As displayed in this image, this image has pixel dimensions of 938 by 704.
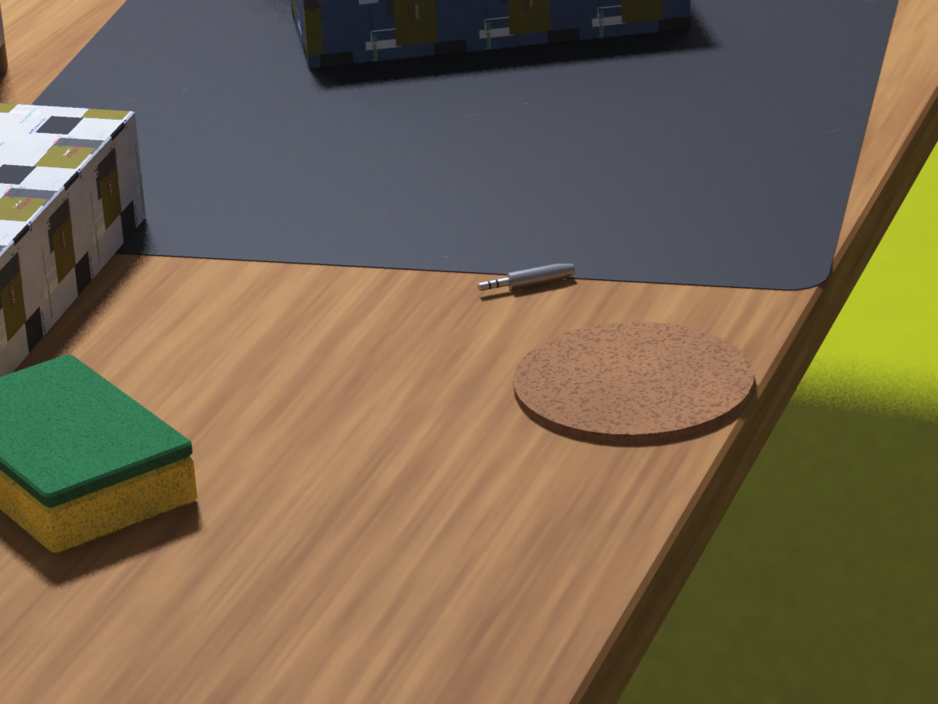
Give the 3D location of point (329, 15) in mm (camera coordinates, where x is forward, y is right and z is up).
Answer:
(1445, -71, 170)

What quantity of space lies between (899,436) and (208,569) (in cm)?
152.8

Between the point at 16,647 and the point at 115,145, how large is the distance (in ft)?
1.090

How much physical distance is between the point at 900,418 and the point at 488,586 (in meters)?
1.548

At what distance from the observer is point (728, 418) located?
1109 mm

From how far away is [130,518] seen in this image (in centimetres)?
105.4

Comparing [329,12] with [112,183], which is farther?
[329,12]

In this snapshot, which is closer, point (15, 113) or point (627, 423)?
point (627, 423)

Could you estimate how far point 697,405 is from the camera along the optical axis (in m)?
1.112

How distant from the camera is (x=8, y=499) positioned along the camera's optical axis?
1060mm

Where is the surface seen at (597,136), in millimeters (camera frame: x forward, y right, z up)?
(1362, 61, 103)

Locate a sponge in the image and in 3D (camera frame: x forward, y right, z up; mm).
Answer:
[84, 456], at (1053, -142, -38)

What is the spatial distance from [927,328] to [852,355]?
0.090 meters

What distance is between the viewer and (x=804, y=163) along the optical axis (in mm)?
1323

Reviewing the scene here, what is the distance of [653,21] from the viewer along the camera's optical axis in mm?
1476

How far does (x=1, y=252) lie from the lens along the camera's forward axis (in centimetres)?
115.2

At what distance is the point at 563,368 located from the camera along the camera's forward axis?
1145 mm

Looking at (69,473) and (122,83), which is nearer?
(69,473)
